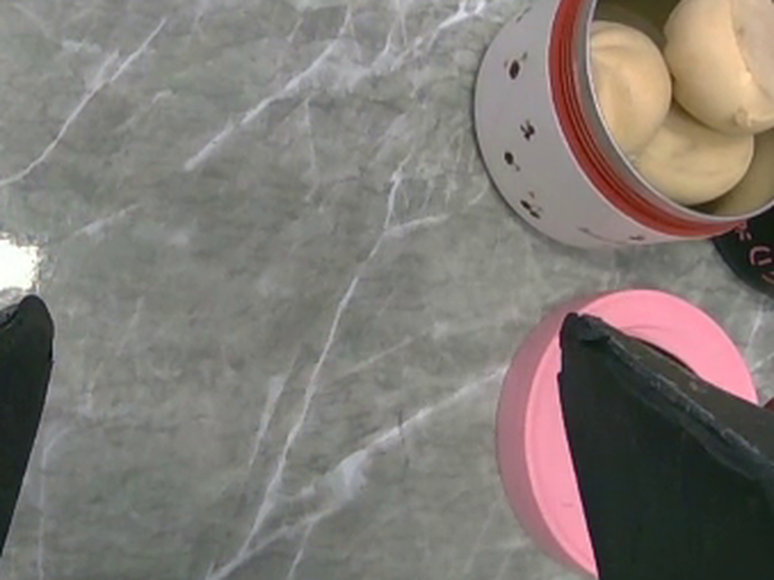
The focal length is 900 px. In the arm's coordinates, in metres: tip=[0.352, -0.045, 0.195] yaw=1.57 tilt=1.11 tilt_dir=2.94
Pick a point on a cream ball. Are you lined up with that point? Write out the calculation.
Cream ball: at (729, 35)
Going straight down, the gripper lands at: (126, 362)
Gap right in the image: about 0.189 m
Gap up in the image: about 0.117 m
Image right, in the arm's axes = (cos(yaw), sin(yaw)) = (cos(1.57), sin(1.57)) = (0.001, 1.000)
Image up, in the arm's axes = (-sin(yaw), cos(yaw)) = (-1.000, 0.001)
Move = gap right * image right + gap up * image up = 0.189 * (0.001, 1.000) + 0.117 * (-1.000, 0.001) = (-0.117, 0.189) m
New position = tip + move = (0.352, -0.045) + (-0.117, 0.189) = (0.235, 0.144) m
Distance to move = sqrt((-0.117)^2 + 0.189^2) = 0.222 m
Lined up (within 0.02 m)? 0.222 >= 0.02, so no
